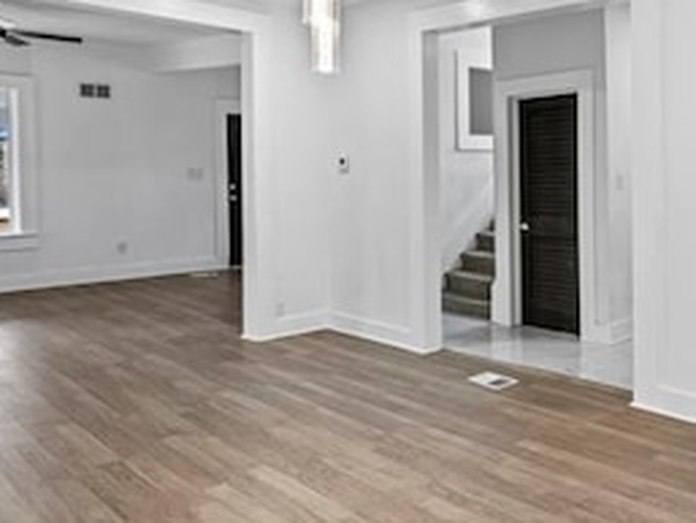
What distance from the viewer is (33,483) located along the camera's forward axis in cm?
355

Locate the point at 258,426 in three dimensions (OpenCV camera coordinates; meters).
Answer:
(-0.39, 0.84, 4.01)

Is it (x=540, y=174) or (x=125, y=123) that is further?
(x=125, y=123)

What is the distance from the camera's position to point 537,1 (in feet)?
13.2

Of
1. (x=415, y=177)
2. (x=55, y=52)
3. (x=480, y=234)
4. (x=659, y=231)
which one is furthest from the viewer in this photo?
(x=55, y=52)

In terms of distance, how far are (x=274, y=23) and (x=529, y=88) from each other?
2180 mm

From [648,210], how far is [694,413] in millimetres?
1113

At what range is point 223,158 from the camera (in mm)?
10316

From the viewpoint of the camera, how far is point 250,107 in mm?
5921

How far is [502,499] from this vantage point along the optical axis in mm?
2850

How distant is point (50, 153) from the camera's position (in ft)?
30.0

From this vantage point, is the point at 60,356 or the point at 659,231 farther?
the point at 60,356

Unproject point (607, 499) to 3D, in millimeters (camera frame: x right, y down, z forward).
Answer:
(1064, 968, 2719)

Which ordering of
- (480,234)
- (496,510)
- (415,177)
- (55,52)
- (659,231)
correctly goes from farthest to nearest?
(55,52)
(480,234)
(415,177)
(659,231)
(496,510)

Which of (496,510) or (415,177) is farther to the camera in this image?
(415,177)

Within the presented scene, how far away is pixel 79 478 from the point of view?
3.56m

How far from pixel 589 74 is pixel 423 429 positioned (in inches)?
121

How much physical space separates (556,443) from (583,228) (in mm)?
2376

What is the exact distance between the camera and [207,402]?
14.8 feet

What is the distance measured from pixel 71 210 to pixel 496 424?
704cm

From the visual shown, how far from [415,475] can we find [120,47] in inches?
305

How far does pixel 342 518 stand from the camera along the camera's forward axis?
2880 millimetres

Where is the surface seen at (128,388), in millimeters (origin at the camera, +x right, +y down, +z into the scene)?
(-1234, 743, 4916)
